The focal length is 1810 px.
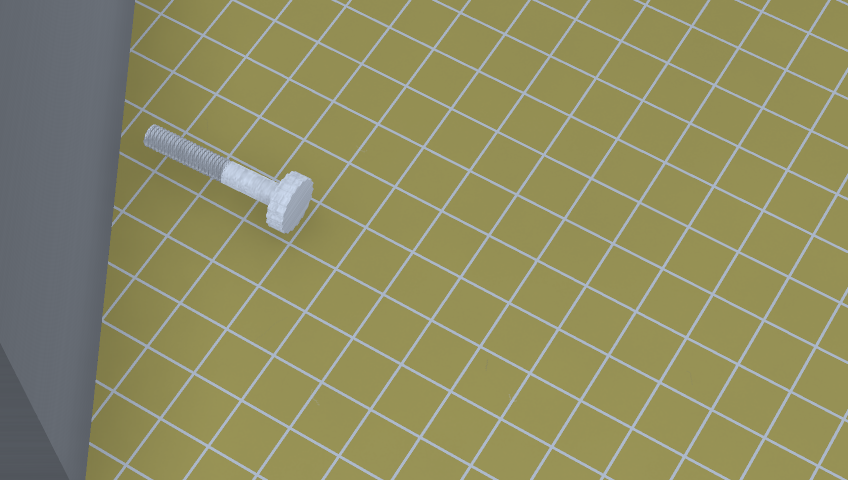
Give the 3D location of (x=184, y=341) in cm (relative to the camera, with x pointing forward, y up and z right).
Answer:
(55.7, -3.1, -7.4)

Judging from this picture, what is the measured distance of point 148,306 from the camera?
1.847ft

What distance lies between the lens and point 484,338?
555mm

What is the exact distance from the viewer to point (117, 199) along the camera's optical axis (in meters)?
0.582

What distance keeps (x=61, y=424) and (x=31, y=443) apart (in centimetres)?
1.5

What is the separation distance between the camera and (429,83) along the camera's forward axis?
0.602 meters

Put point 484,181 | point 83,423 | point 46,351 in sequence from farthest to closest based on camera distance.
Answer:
point 484,181 → point 83,423 → point 46,351

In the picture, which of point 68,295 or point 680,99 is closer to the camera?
point 68,295

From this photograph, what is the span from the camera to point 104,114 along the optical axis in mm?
567

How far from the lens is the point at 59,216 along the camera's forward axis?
1.648ft

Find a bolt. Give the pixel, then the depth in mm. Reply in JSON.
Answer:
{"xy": [239, 178], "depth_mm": 570}

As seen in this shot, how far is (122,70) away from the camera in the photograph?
59.7cm

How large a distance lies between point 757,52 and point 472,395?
158mm

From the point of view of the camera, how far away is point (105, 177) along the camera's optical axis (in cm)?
56.8

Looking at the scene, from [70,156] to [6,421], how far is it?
8.2 centimetres

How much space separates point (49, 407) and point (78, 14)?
0.388 ft

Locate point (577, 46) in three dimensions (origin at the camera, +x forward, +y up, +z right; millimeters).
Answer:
(609, 65, 52)

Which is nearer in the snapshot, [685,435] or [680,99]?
[685,435]
